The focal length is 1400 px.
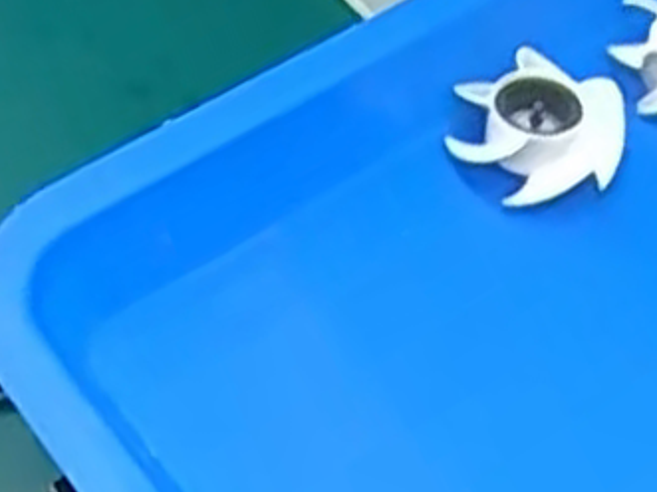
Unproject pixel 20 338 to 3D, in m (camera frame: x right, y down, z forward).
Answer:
(-0.067, 0.020, 0.304)

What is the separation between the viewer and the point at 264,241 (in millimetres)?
360

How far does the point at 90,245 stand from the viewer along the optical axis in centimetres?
33.2

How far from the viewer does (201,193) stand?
346mm

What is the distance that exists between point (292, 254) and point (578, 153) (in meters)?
0.078

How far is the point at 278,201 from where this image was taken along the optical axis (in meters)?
0.360

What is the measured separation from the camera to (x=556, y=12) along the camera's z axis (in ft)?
1.297

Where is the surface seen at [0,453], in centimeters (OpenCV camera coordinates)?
(-9.3, 5.9, 39.4)

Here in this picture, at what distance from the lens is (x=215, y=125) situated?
344 millimetres

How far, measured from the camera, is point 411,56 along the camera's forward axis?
1.216 ft

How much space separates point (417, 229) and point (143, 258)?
75mm

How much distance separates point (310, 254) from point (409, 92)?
0.051 metres

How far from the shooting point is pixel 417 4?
37.5cm

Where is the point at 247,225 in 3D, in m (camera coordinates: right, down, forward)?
(-0.021, -0.005, 0.357)

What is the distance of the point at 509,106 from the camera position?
375mm
